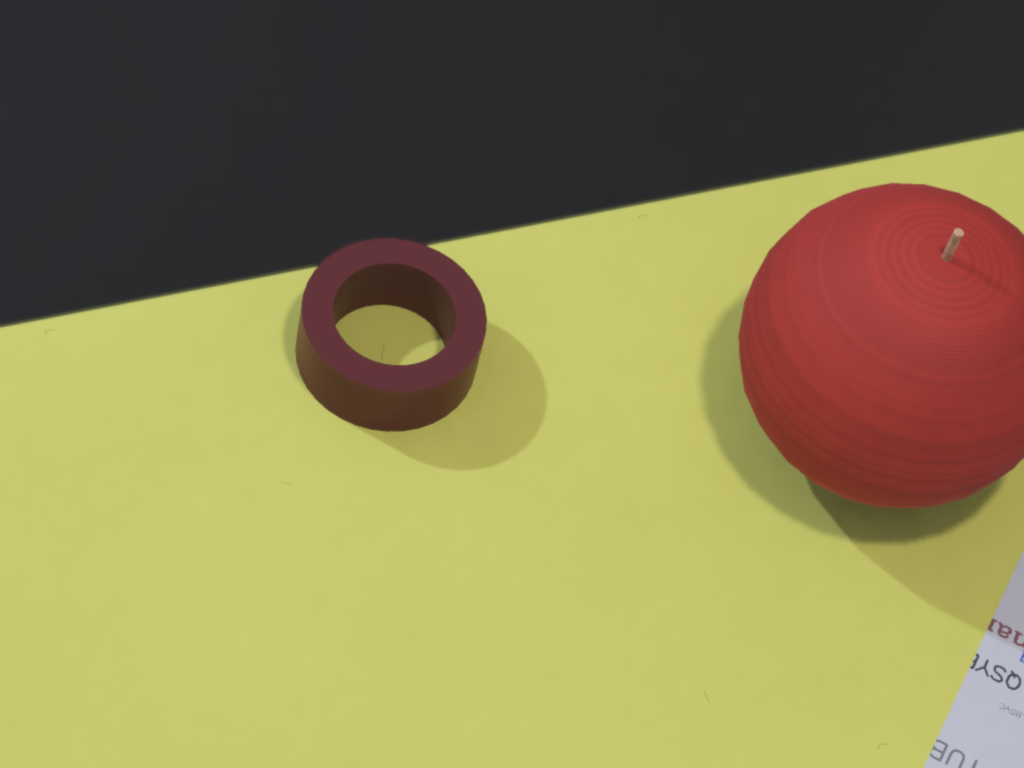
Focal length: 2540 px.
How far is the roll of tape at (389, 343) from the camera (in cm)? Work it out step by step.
True size ≈ 5.2 cm
Edges: (377, 430), (405, 240)
Size in the image = sqrt((405 - 377)^2 + (430 - 240)^2) = 192 px
Depth = focal length * true size / size in the image = 2540 * 5.2 / 192 = 68.8 cm
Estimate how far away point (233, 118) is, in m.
1.789
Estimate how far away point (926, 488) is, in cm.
62.8
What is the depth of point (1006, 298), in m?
0.616
